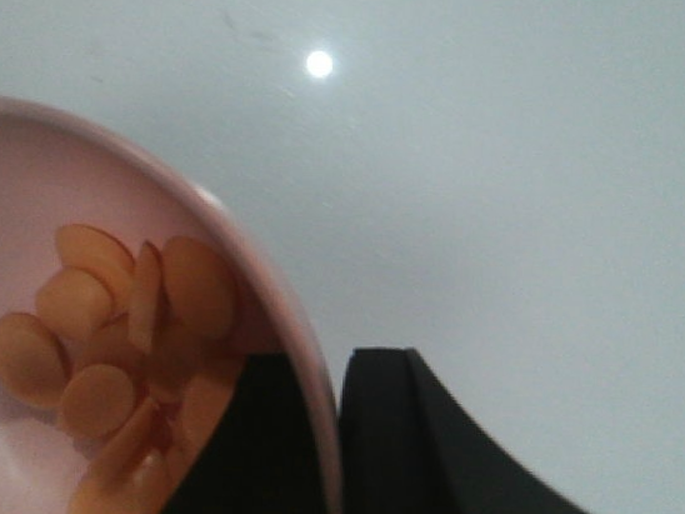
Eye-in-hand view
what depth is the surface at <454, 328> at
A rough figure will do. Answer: 28 cm.
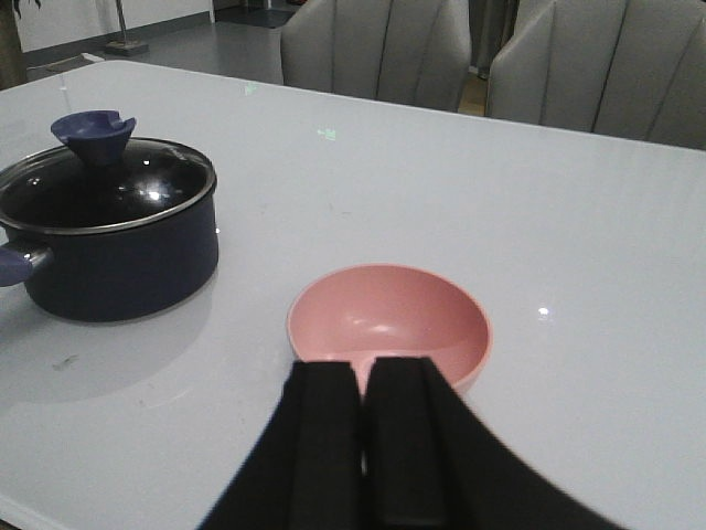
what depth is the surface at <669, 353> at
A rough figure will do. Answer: 43 cm.
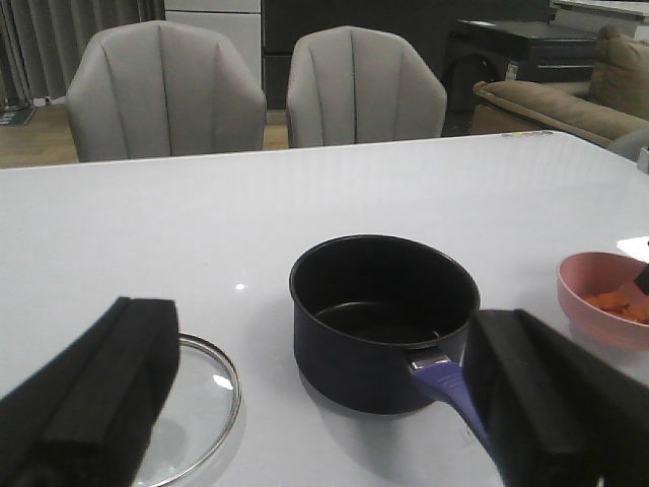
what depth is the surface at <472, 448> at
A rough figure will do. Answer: 41 cm.
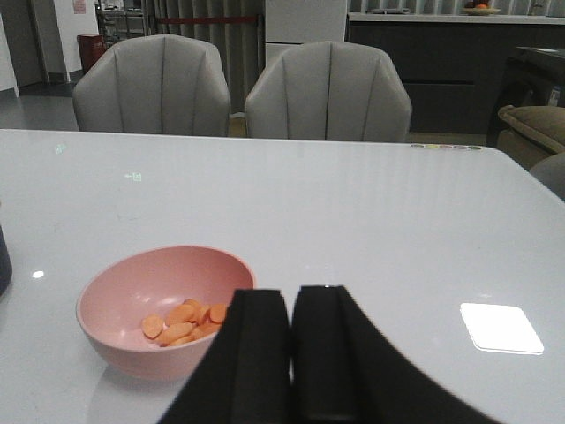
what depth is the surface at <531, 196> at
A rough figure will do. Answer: 66 cm.
